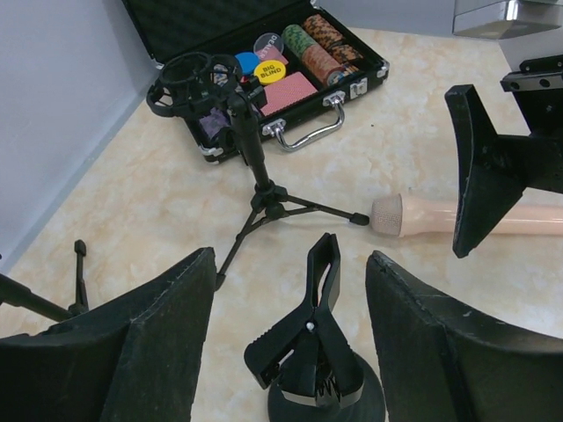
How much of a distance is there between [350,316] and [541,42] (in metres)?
0.293

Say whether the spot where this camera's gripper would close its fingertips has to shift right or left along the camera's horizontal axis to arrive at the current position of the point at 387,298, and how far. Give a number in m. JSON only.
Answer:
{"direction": "right", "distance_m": 0.030}

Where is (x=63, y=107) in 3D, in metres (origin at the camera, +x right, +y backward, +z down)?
(-0.316, -0.551, -0.150)

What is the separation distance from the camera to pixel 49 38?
507 mm

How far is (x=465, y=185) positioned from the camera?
268 millimetres

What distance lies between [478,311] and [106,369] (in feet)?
0.257

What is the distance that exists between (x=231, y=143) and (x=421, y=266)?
0.286m

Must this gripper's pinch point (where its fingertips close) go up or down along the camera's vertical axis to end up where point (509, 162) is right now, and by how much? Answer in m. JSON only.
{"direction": "up", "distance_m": 0.055}

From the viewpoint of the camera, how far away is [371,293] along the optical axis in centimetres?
13.6

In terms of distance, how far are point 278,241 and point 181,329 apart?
0.357m

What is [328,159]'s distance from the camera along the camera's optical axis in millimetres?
518

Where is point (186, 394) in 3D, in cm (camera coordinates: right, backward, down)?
(-2.8, -11.3, 5.5)

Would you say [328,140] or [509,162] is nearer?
[509,162]

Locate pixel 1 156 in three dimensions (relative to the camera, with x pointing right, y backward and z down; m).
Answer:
(-0.359, -0.487, -0.069)

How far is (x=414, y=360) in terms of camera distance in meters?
0.089

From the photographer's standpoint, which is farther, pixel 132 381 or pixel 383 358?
pixel 383 358

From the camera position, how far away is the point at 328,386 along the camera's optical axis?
162mm

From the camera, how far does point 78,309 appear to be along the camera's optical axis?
0.409 meters

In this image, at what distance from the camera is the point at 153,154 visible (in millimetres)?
571

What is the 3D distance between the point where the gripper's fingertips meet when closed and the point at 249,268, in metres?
0.307

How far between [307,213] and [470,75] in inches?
13.32

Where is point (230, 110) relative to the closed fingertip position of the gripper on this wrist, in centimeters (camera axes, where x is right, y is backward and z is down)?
(-4.5, -17.2, -10.4)

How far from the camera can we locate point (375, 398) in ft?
1.132

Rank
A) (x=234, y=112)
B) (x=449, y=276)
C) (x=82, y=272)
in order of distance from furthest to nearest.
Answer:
(x=82, y=272), (x=449, y=276), (x=234, y=112)

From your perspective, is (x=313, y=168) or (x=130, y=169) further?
(x=130, y=169)

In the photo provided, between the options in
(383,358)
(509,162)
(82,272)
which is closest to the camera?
(383,358)

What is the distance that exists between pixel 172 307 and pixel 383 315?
0.208 ft
